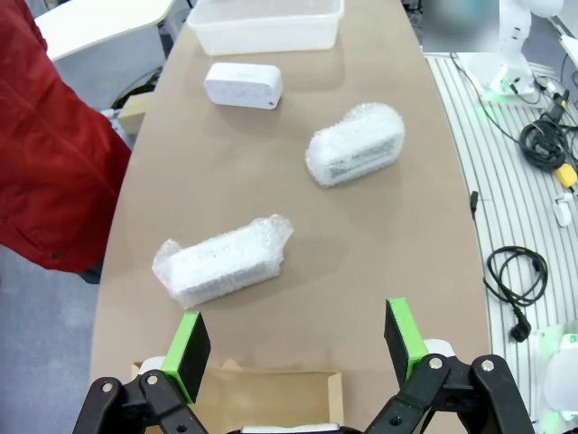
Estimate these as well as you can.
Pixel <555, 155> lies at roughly 0.627 metres from the camera.
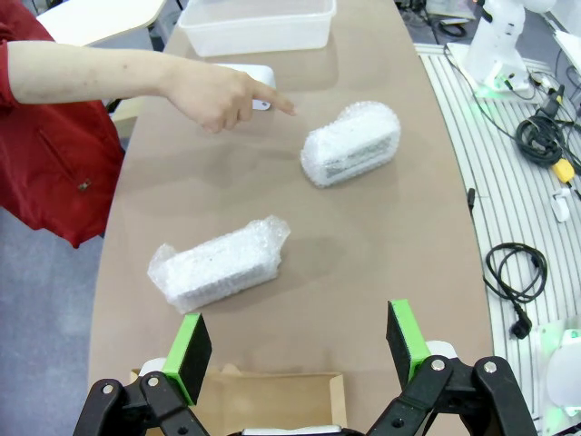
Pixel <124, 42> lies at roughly 2.209 metres from the camera.
